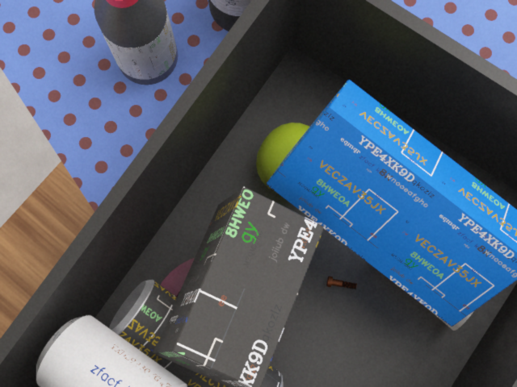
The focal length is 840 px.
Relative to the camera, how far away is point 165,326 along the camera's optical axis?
2.004 ft

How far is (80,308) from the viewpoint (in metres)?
0.647

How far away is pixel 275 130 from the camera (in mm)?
698

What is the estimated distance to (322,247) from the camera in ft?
2.382

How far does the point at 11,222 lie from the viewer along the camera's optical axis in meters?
0.736

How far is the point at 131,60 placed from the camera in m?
0.700

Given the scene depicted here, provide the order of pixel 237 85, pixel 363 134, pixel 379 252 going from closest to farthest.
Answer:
pixel 363 134 < pixel 379 252 < pixel 237 85

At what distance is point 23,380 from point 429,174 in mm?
333

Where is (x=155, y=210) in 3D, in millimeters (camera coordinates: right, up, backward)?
(-83, -14, -674)

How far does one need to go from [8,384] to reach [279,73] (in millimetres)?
354

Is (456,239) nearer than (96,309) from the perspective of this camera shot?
Yes

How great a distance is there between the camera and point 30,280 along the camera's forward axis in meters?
0.726

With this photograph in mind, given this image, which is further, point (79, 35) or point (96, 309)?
point (79, 35)

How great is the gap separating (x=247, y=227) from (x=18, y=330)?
0.165 m

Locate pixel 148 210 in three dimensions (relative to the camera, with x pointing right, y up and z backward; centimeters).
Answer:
(-8.6, -1.4, -65.2)

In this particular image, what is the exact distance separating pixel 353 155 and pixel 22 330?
0.817 feet

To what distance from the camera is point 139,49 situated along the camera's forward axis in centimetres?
67.6
